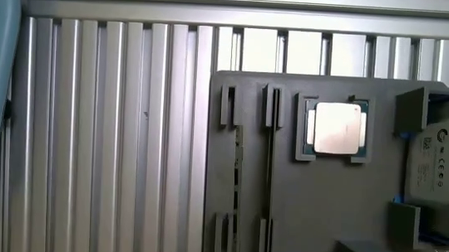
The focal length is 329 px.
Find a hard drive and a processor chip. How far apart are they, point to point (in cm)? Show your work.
Hard drive: pixel (440, 163), depth ≈ 23.9 cm
Processor chip: pixel (339, 128), depth ≈ 27.1 cm
Difference across the image ≈ 7.0 cm
Depth difference = 27.1 - 23.9 = 3.2 cm
Straight-line distance = √(difference across the image² + depth difference²) = √(7.0² + 3.2²) = 7.7 cm
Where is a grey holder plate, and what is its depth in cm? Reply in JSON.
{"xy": [316, 213], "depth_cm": 28.7}
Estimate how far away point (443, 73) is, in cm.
29.1
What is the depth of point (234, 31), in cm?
29.3
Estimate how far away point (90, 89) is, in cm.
29.0
